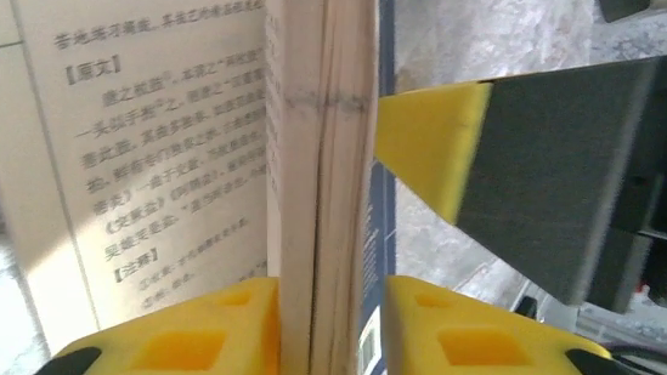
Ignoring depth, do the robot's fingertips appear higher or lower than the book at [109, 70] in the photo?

lower

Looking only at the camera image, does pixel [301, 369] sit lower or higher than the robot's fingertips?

lower

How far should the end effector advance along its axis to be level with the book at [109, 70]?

around 3 centimetres

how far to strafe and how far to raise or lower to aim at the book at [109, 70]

left 5 centimetres, up 4 centimetres

